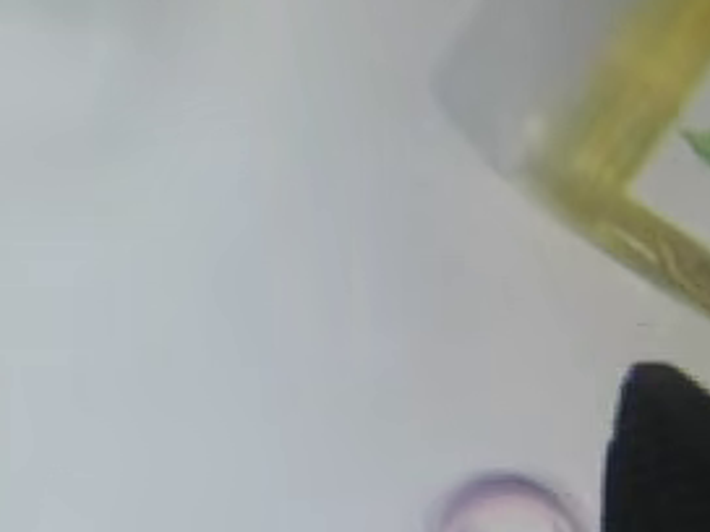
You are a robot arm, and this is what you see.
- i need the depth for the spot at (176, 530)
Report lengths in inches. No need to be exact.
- ~12 in
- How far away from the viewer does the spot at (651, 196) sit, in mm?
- ~236 mm
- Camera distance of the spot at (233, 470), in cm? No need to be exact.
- ~30 cm
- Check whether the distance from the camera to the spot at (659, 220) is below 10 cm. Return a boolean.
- False
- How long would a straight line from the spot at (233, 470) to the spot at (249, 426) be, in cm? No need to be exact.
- ~1 cm
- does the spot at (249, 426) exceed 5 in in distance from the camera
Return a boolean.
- True
